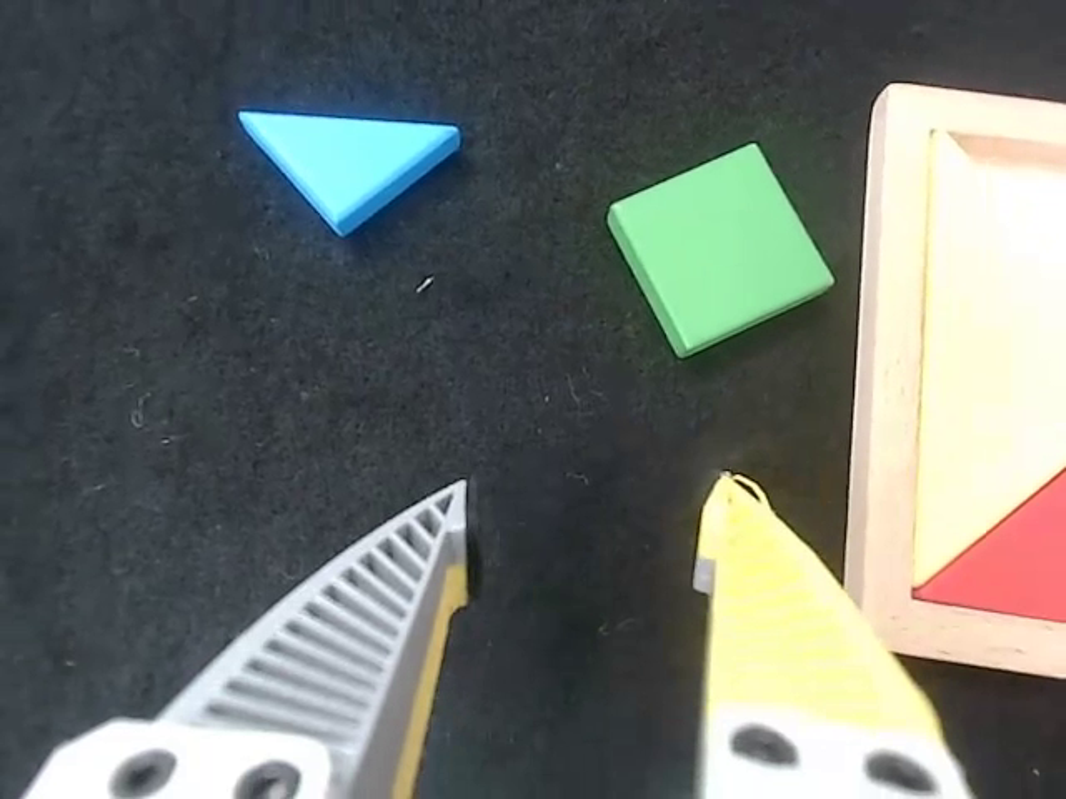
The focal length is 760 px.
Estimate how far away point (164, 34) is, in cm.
17.4
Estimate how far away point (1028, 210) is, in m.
0.17
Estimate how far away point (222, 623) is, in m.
0.15
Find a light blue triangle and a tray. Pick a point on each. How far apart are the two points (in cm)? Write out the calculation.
Light blue triangle: pixel (348, 158), depth ≈ 16.0 cm
Tray: pixel (883, 365), depth ≈ 15.5 cm
Gap across the image ≈ 11.9 cm
Depth gap = 16.0 - 15.5 = 0.5 cm
Total distance = sqrt(gap across the image^2 + depth gap^2) = sqrt(11.9^2 + 0.5^2) = 11.9 cm
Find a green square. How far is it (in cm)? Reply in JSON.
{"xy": [720, 245], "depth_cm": 15.6}
